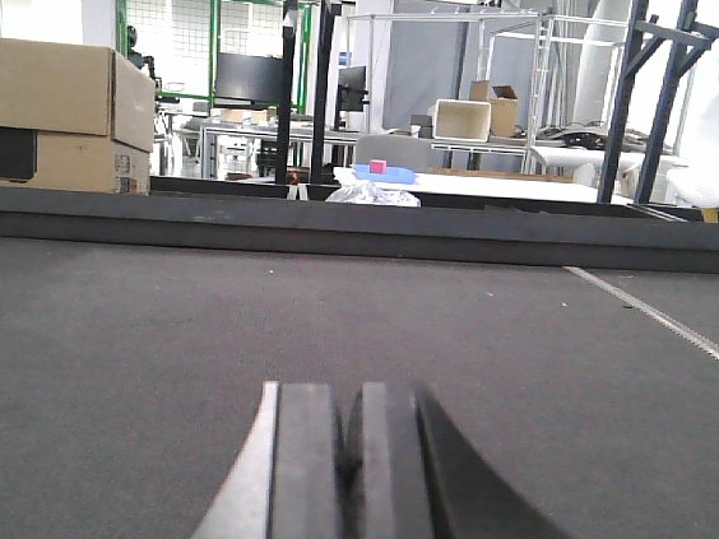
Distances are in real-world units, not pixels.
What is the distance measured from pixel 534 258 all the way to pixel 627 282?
0.141m

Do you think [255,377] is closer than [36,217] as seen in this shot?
Yes

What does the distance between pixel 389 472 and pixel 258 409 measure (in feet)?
1.423

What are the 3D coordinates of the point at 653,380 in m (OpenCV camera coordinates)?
(0.284, 0.107, 0.628)

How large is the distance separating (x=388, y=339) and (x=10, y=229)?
0.633m

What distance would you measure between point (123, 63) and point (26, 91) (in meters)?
0.145

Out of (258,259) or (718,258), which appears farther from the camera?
(718,258)

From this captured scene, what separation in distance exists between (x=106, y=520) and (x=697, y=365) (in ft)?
1.917

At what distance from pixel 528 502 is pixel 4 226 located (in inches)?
40.59

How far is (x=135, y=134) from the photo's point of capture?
42.04 inches

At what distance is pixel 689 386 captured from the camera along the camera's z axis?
0.621 meters

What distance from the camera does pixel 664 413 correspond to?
1.831 ft

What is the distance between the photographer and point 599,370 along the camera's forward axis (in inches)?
25.30

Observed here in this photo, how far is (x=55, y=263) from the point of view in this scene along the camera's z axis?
2.778 feet

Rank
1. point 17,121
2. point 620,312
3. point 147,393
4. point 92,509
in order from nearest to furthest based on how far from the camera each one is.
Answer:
point 92,509
point 147,393
point 620,312
point 17,121

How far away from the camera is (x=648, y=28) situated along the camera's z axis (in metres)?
1.921

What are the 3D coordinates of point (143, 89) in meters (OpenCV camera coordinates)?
(-0.369, -0.308, 1.082)

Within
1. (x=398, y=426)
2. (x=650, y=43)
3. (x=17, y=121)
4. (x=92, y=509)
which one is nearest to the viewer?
(x=398, y=426)

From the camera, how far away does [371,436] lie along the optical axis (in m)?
0.098

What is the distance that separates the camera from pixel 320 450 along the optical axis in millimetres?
95

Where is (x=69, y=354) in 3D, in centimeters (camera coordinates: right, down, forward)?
(-26.2, 7.7, 57.7)

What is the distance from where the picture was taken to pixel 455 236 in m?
1.014
